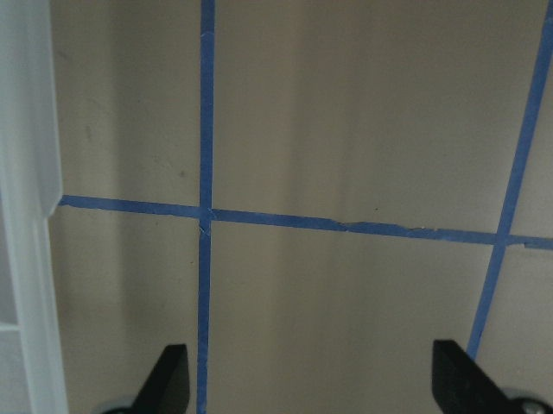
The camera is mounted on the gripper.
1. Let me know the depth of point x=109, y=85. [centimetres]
30.0 centimetres
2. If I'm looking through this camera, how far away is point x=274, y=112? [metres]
0.298 metres
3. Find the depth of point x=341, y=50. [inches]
11.1 inches
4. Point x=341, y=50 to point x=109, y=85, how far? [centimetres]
17.3 centimetres
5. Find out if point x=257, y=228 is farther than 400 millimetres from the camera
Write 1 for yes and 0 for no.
0
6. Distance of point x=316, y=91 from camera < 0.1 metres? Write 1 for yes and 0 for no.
0
